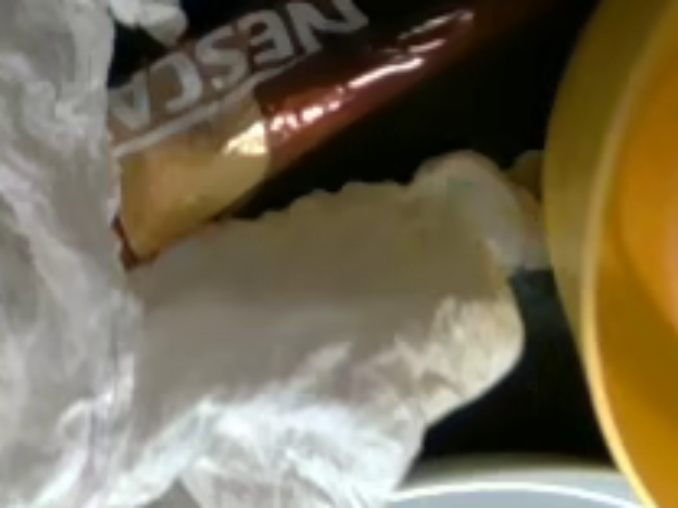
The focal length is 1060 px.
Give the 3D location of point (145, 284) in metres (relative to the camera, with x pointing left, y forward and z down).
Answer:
(0.026, 0.140, 0.004)

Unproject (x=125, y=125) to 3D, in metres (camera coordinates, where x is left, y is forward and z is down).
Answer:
(0.029, 0.141, -0.017)

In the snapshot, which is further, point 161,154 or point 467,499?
point 467,499

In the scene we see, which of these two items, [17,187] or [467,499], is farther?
[467,499]

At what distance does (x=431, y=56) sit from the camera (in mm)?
160

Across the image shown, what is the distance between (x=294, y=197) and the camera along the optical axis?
16.7cm

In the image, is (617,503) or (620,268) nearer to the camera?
(620,268)

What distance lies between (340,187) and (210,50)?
0.104 ft

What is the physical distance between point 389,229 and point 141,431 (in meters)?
0.048

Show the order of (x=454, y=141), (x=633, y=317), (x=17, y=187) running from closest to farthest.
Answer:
(x=17, y=187), (x=633, y=317), (x=454, y=141)

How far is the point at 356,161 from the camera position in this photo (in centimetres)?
17.1

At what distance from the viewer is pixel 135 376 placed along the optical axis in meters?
0.130

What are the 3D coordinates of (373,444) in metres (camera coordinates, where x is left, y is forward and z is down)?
(-0.004, 0.141, 0.025)

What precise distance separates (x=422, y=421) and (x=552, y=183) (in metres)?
0.040

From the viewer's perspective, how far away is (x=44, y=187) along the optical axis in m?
0.125

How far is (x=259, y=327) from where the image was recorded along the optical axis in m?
0.138

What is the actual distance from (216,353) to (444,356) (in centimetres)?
3.2

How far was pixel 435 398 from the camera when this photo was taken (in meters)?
0.147

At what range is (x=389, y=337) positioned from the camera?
0.142m

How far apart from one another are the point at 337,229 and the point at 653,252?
4.2 cm

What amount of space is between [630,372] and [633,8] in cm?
4.7

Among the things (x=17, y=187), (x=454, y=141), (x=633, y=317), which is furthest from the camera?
(x=454, y=141)

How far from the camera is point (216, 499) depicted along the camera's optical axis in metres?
0.139
